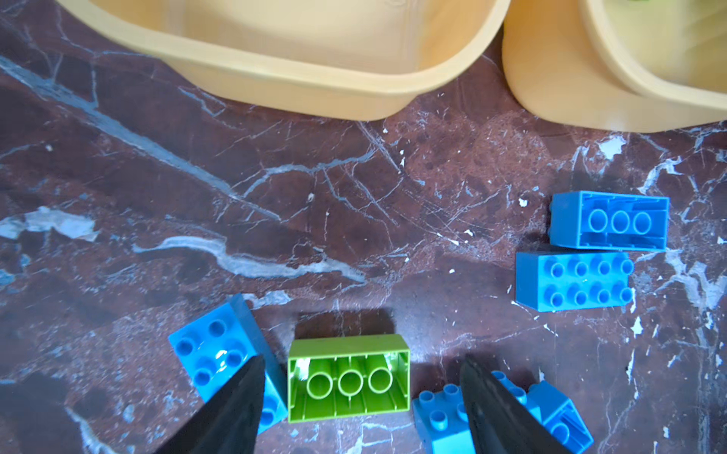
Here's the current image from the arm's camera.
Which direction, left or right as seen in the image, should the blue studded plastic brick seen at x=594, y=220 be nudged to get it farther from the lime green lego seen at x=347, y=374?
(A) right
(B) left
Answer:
A
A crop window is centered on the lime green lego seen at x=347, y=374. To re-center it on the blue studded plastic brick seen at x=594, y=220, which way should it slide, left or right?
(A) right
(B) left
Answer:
A
